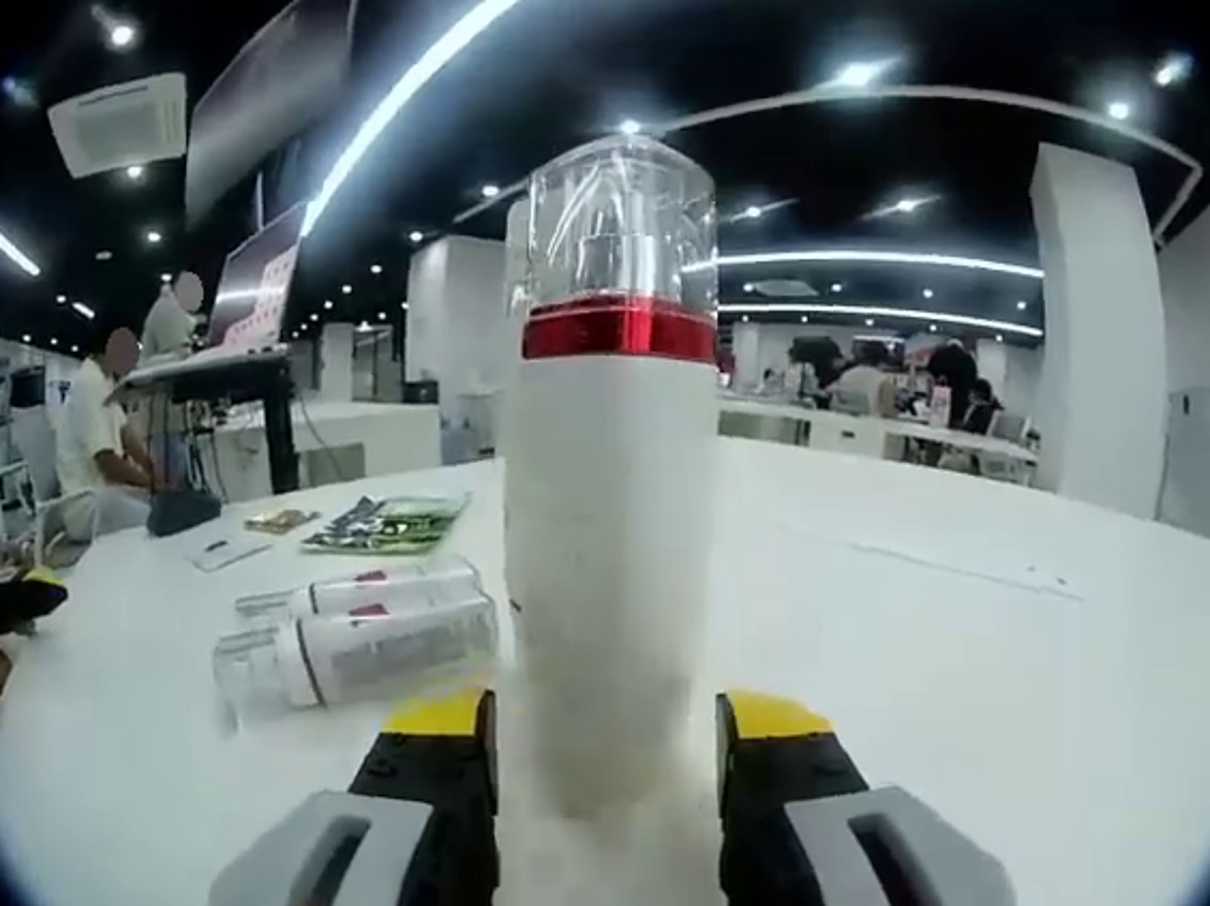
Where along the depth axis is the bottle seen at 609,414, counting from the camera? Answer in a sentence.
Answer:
The distance from the camera to the bottle seen at 609,414 is 8.8 cm.
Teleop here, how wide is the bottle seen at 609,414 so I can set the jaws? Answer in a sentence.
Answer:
The physical width of the bottle seen at 609,414 comes out to 4.7 cm.
